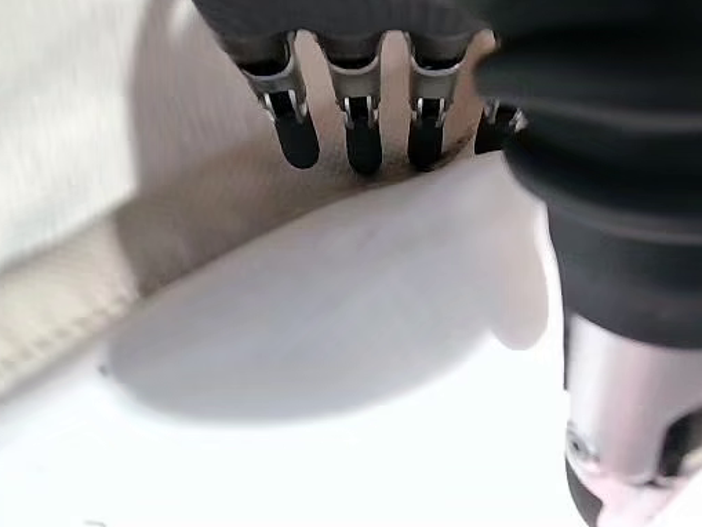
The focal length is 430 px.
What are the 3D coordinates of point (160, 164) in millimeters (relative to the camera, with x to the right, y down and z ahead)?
(-67, -34, 156)

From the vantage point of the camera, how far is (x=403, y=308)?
135mm

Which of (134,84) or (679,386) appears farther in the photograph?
(134,84)

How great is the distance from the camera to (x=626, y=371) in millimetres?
68

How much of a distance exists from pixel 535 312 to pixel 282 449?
9.2cm

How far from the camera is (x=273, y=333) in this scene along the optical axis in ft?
0.44

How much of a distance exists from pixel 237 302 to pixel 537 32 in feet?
0.36

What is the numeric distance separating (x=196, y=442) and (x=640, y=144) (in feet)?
0.45

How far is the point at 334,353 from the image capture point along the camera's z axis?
13.4 cm

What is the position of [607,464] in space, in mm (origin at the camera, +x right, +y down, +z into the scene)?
(49, 38, 79)

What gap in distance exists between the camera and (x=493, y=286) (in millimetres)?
135

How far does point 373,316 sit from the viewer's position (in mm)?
135

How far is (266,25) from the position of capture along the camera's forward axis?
0.08 m

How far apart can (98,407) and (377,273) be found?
9.5cm

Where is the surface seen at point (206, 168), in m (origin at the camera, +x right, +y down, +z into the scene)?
(-0.051, -0.033, 0.155)

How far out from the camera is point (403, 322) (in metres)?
0.14

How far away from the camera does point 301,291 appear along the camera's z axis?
0.449ft

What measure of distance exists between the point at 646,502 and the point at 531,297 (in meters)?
0.07

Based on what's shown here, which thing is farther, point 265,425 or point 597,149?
point 265,425

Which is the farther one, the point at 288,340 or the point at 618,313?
the point at 288,340

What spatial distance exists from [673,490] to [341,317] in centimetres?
8.9
